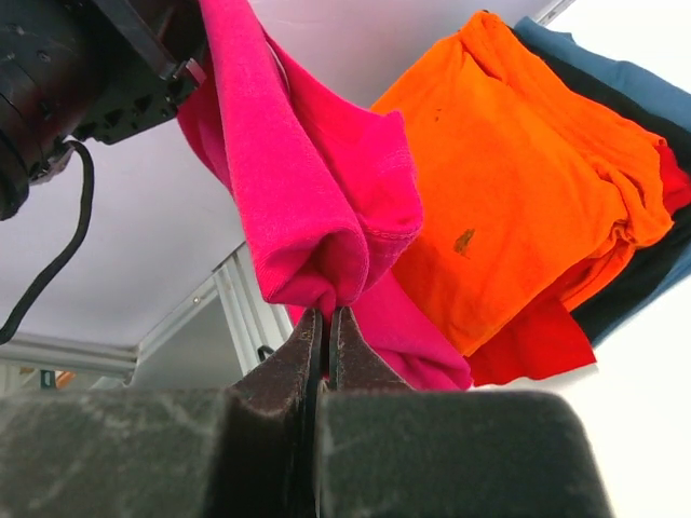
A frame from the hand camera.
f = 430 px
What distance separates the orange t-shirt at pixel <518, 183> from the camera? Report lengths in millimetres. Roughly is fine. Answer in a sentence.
The depth at the orange t-shirt at pixel <518, 183> is 301 millimeters.
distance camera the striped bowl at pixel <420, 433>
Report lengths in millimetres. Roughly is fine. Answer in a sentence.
The camera can't see the striped bowl from here.
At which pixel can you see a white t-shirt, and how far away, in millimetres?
I'd need a view that shows the white t-shirt, and this one doesn't.
